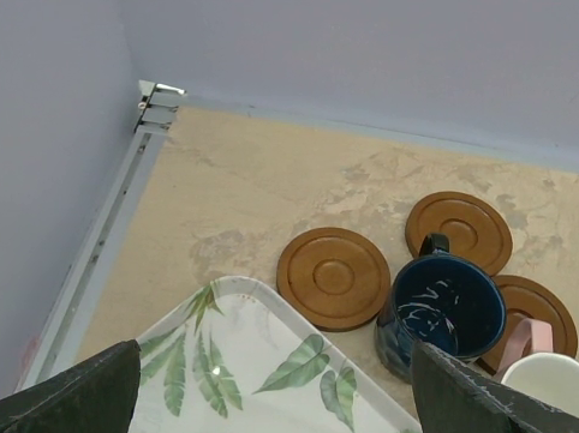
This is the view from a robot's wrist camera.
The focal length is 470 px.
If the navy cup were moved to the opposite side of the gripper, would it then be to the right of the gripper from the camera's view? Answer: no
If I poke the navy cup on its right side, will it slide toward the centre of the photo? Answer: yes
